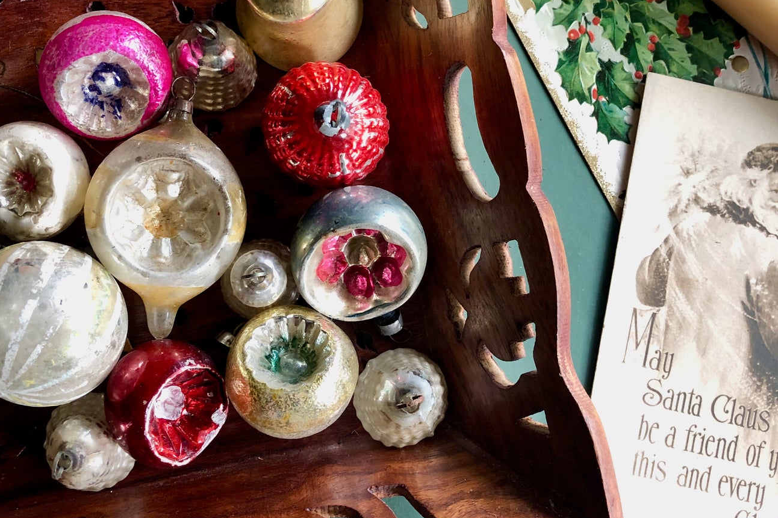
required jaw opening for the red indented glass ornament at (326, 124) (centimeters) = 3.9
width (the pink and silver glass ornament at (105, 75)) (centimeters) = 4.0
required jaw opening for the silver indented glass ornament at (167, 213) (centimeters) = 4.7
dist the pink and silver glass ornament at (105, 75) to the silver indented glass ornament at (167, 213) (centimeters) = 4.5
